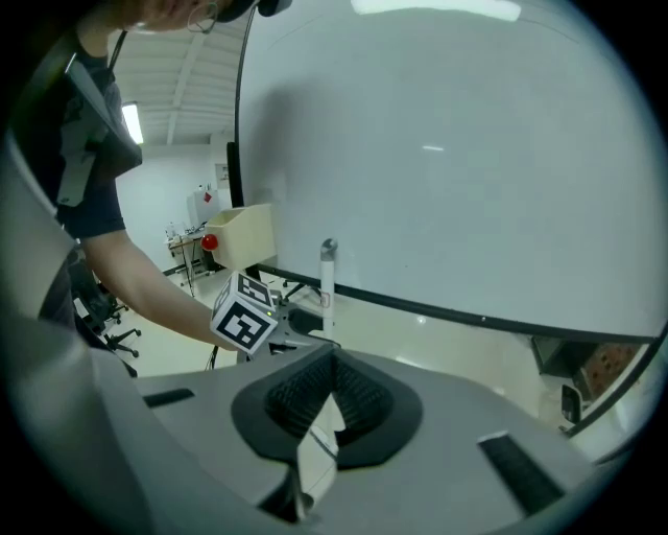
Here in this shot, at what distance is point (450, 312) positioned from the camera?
0.678 ft

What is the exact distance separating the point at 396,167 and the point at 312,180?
0.139m

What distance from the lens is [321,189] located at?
9.79 inches

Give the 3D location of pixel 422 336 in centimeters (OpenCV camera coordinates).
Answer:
(75.5, 62.3, 118.4)

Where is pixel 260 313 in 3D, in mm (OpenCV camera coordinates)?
(-87, 58, 170)

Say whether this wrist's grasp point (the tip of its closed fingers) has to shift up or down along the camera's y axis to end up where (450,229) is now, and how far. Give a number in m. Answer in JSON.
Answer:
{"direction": "up", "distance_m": 0.099}

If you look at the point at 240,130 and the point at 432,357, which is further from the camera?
the point at 432,357

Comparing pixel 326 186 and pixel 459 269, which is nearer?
pixel 459 269

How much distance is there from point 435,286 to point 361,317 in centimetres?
136.7

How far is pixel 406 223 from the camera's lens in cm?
20.1

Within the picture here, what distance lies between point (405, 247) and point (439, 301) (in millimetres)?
99

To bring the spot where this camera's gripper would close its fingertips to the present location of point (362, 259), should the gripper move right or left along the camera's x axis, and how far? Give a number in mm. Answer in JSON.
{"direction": "right", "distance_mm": 53}

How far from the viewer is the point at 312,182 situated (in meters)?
0.252

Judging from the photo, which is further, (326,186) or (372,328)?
(372,328)

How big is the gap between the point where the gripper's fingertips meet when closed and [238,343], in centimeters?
13.5

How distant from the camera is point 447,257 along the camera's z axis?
0.186 metres

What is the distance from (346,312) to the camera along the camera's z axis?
1.547 meters

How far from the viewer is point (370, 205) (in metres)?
0.219

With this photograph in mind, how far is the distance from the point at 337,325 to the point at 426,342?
31.10 inches

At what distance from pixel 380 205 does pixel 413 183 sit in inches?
2.15

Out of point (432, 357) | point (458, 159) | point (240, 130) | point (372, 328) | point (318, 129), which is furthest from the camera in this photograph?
point (372, 328)

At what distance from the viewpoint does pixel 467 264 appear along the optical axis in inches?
6.86

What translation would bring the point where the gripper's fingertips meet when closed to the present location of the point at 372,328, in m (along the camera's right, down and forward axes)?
(0.342, 0.518, 1.222)

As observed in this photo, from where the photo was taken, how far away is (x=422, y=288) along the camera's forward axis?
0.219 m

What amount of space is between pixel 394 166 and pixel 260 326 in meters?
0.268

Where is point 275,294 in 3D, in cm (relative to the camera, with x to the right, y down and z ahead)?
(-9.5, 4.7, 23.8)

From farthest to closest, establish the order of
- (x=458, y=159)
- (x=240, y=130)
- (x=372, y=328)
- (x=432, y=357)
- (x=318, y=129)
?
(x=372, y=328)
(x=432, y=357)
(x=240, y=130)
(x=318, y=129)
(x=458, y=159)
